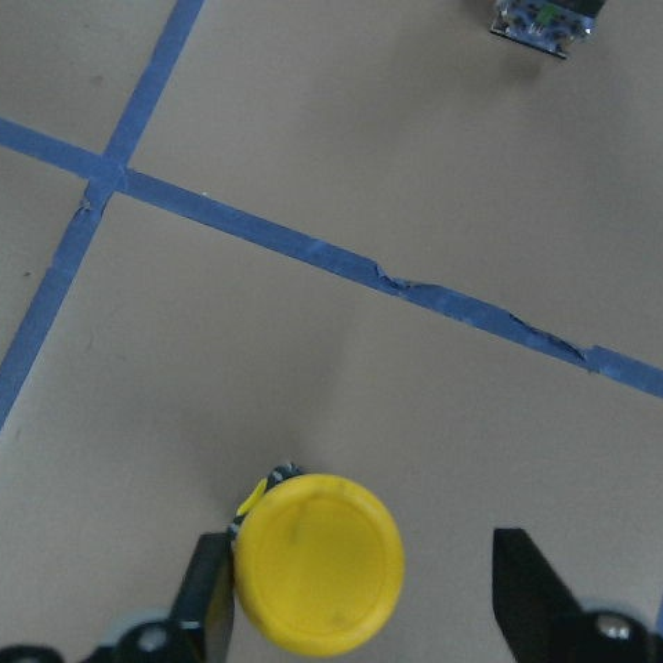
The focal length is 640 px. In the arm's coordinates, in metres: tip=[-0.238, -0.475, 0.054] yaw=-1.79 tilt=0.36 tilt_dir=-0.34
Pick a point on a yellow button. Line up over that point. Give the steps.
Yellow button: at (318, 551)
Where the gripper would land: (360, 562)
Error right in the picture ≈ -0.011 m
Error up in the picture ≈ 0.005 m
Picture right, in the arm's axes = (cos(yaw), sin(yaw)) = (cos(-1.79), sin(-1.79)) = (-0.217, -0.976)
Picture up, in the arm's axes = (-sin(yaw), cos(yaw)) = (0.976, -0.217)
Move = error right × picture right + error up × picture up = -0.011 × (-0.217, -0.976) + 0.005 × (0.976, -0.217) = (0.007, 0.010) m
Goal = tip + move = (-0.238, -0.475) + (0.007, 0.010) = (-0.231, -0.465) m
Length of the move = √(0.007² + 0.010²) = 0.012 m
Lined up to begin with (within 0.02 m)? 0.012 < 0.02, so yes
